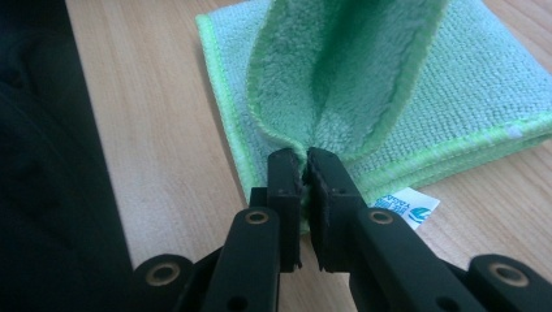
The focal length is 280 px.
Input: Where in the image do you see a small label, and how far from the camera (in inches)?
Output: (405, 206), 3.7 inches
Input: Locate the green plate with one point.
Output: This image doesn't seem to have a green plate in it.
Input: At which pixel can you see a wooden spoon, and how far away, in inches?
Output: I don't see any wooden spoon in this image.
